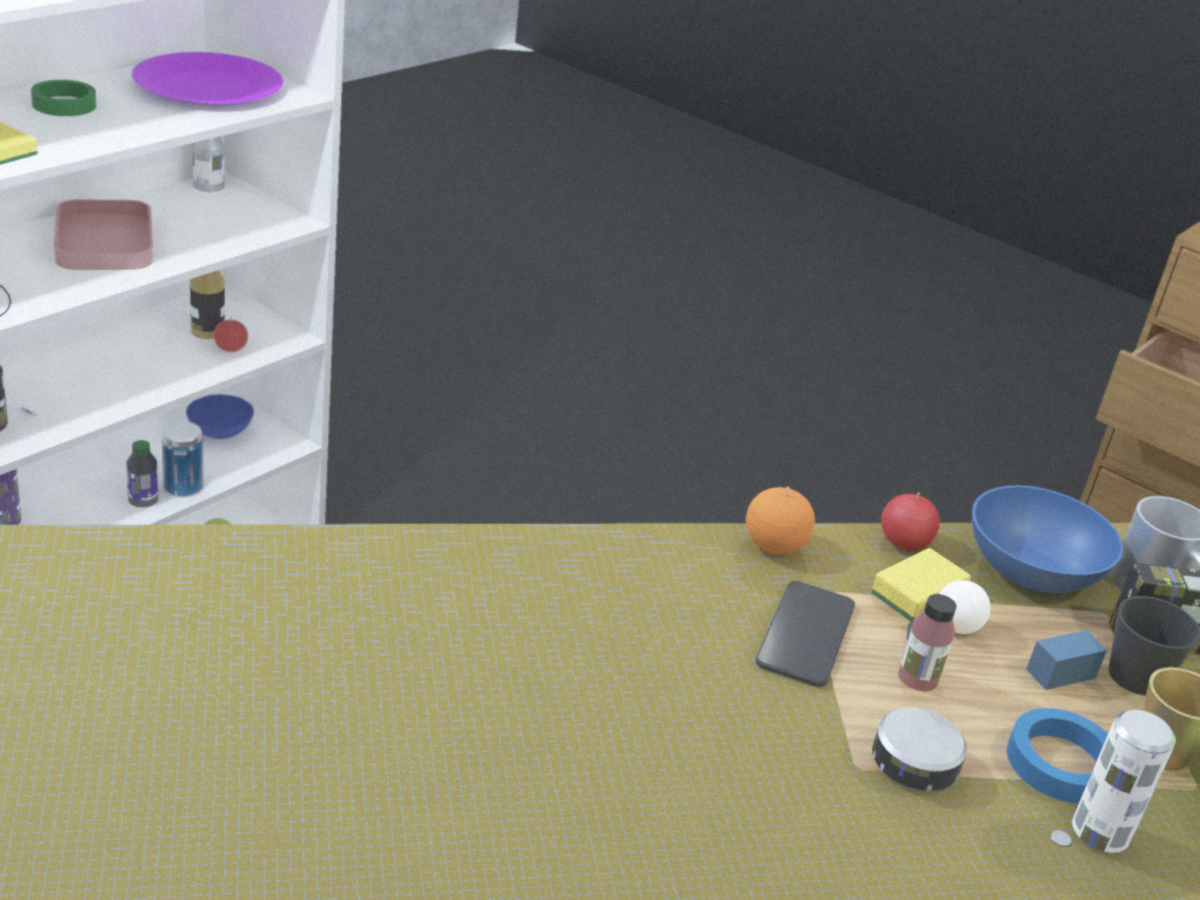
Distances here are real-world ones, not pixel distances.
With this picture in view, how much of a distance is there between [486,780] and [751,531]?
476 millimetres

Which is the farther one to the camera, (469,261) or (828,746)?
(469,261)

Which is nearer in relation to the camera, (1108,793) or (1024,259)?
(1108,793)

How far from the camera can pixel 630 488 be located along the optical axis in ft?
10.911

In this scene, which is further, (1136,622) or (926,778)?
(1136,622)

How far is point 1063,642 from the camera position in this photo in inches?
61.78

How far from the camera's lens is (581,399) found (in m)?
3.622

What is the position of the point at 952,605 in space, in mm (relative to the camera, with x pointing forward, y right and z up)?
(1499, 351, -155)

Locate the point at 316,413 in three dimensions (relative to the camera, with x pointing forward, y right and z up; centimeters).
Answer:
(283.4, -53.4, 6.9)

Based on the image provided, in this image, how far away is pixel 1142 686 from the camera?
5.142 feet

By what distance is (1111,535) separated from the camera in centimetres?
173.1

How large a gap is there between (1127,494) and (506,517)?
4.140 ft

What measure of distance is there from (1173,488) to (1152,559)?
1.338m

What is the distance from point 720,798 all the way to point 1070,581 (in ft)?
1.714

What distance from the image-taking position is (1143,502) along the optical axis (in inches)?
67.96

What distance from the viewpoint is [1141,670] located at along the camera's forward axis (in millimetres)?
1555

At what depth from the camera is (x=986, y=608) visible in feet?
5.241

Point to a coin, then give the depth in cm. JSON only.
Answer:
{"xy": [1060, 838], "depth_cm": 138.2}
